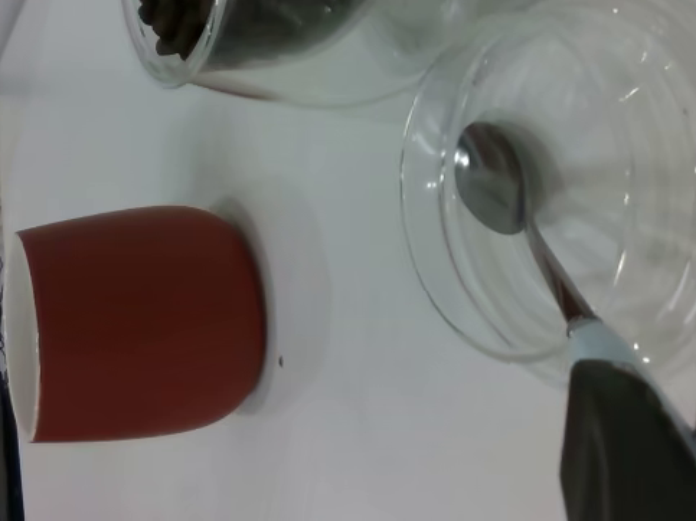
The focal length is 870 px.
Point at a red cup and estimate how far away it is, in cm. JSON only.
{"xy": [134, 308], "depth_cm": 31.7}
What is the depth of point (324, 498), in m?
0.312
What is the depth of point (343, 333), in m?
0.295
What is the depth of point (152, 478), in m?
0.495
